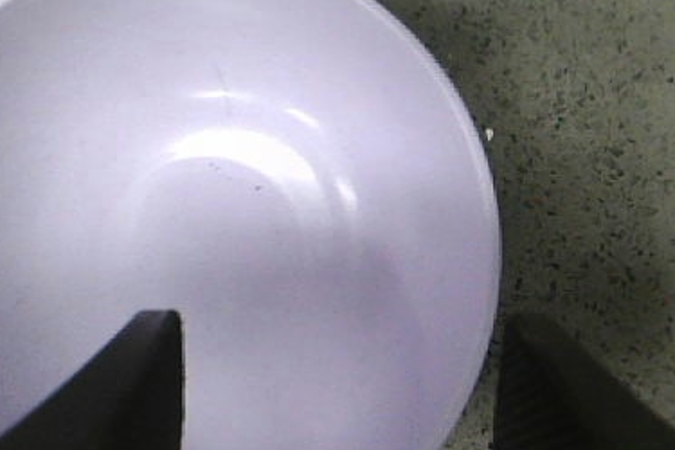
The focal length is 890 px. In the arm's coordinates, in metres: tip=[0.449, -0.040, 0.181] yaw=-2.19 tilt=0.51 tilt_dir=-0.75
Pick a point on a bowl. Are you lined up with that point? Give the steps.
Bowl: at (186, 125)
Spot straight below the gripper: (306, 330)
Offset right in the picture ≈ -0.032 m
Offset up in the picture ≈ 0.052 m
Picture right, in the arm's axes = (cos(yaw), sin(yaw)) = (cos(-2.19), sin(-2.19)) = (-0.580, -0.814)
Picture up, in the arm's axes = (-sin(yaw), cos(yaw)) = (0.814, -0.580)
Move = offset right · picture right + offset up · picture up = -0.032 · (-0.580, -0.814) + 0.052 · (0.814, -0.580) = (0.061, -0.004) m
Goal = tip + move = (0.449, -0.040) + (0.061, -0.004) = (0.510, -0.044) m
Distance to move = √(0.061² + (-0.004)²) = 0.061 m
Lined up (within 0.02 m)? 0.061 ≥ 0.02, so no
